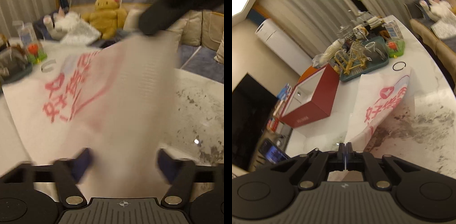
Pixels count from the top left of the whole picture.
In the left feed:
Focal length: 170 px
[INFO] lens-to-point at [125, 24] distance: 49 inches
[INFO] the point at [182, 109] vs the point at [28, 122] closest: the point at [182, 109]
[INFO] farther object (the point at [125, 213] | the point at [5, 8]): the point at [5, 8]
[INFO] camera-to-point at [59, 148] distance: 9 inches
[INFO] depth at the point at [205, 52]: 38 inches
